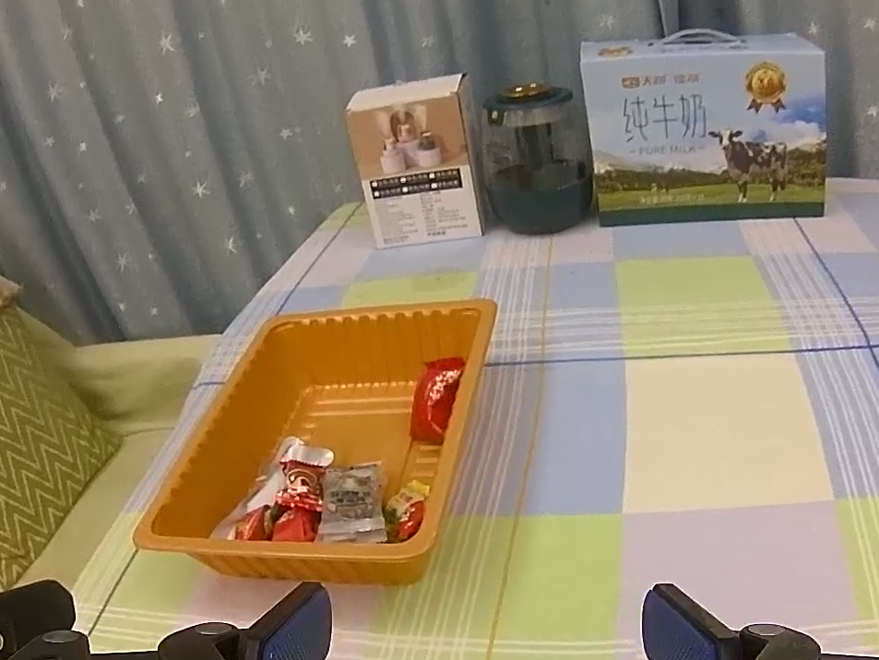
1. If arms enter from the left and right edges of the photo and the nearer arm always does the grasp, should the right arm take the milk carton at <706, 128>? Return JSON.
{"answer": "yes"}
2. To spot the milk carton at <706, 128> near the beginning of an edge-to-edge sweep of the photo, should the sweep begin at the right or left edge? Return JSON.
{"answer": "right"}
